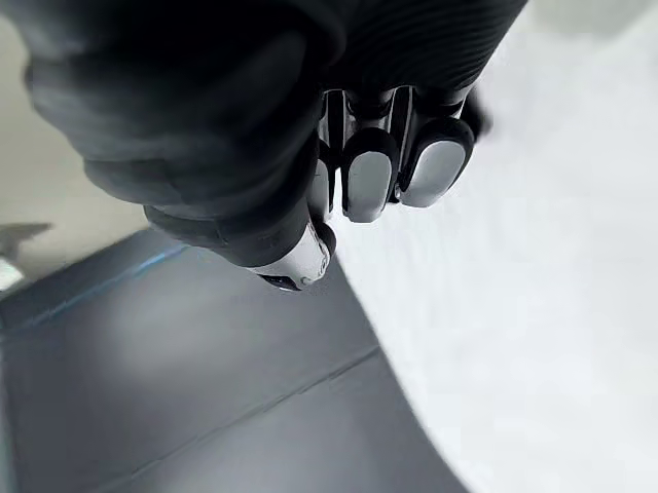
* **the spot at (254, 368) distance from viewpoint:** 106 cm
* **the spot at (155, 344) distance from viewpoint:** 112 cm
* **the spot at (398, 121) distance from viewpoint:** 10 cm
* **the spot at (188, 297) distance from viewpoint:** 118 cm
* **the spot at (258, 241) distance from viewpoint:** 7 cm
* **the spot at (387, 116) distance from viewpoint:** 10 cm
